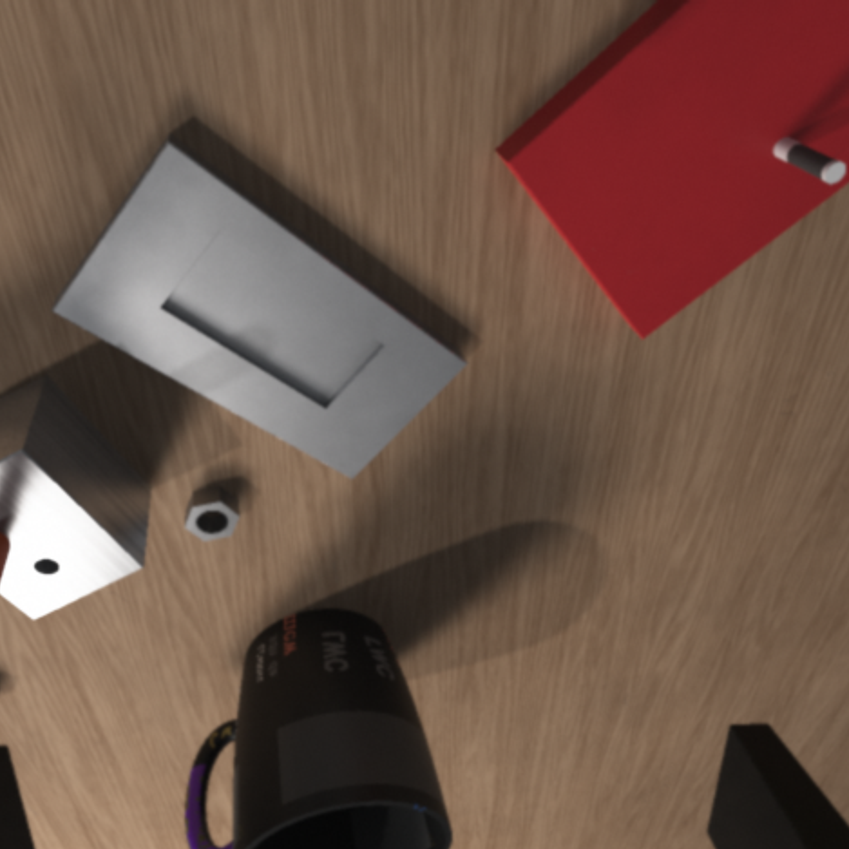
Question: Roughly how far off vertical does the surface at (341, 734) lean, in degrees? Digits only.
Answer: 2

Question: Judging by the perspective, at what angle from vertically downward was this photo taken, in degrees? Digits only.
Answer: 39

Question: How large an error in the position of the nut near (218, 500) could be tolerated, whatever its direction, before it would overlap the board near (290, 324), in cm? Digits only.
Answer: 3.7

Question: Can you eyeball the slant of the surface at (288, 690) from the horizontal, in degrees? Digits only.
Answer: 85

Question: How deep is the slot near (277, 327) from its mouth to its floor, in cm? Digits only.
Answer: 0.3

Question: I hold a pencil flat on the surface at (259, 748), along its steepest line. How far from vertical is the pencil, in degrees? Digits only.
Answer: 3

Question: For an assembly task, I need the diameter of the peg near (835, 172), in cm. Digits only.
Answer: 0.6

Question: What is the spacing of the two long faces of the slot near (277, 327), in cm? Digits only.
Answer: 3.3

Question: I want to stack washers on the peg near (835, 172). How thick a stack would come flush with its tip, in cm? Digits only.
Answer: 2.6

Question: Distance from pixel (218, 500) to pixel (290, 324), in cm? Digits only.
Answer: 8.1

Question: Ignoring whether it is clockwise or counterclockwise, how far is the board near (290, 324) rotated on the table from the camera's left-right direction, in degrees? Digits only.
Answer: 44

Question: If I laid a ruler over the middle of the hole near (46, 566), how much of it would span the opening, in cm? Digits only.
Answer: 0.9

